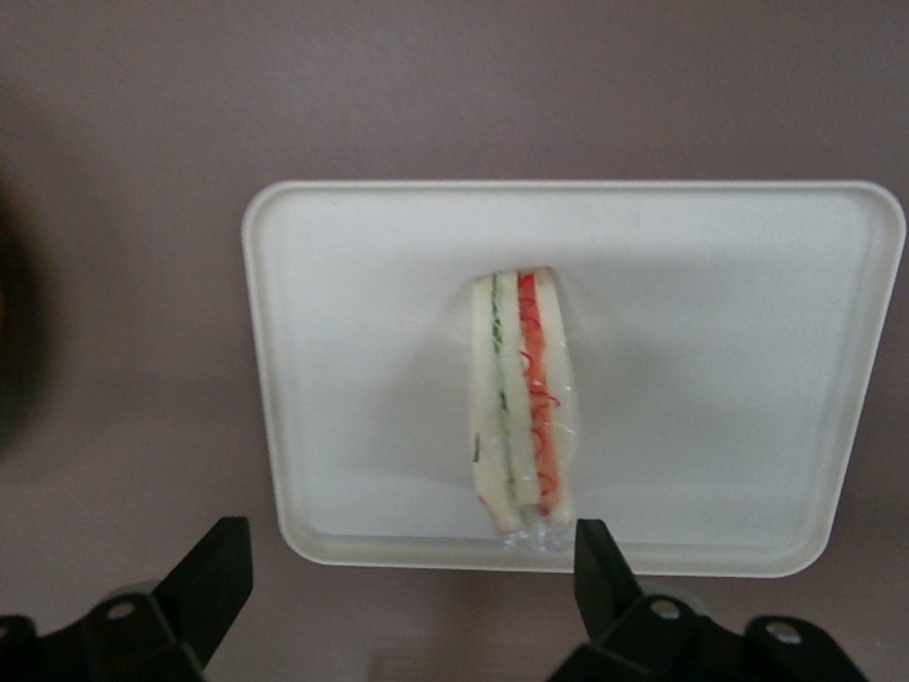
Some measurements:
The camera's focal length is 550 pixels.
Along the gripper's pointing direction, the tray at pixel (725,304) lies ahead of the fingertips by 6.9 inches.
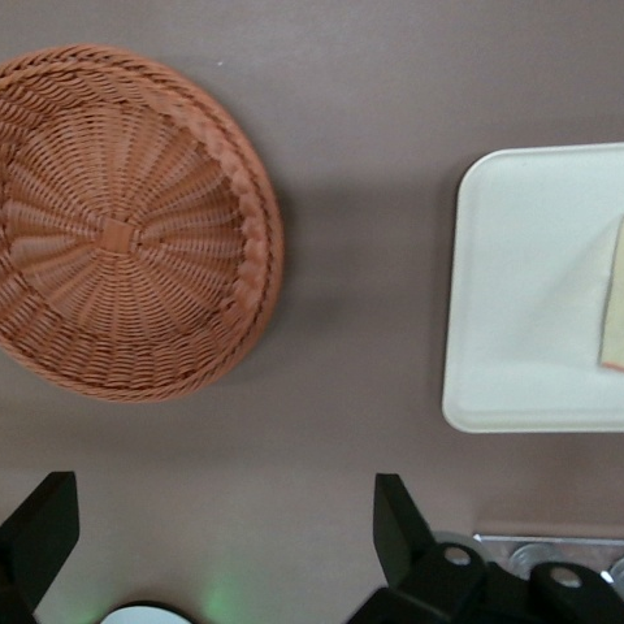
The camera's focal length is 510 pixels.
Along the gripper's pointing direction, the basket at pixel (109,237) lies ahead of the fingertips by 11.8 inches.
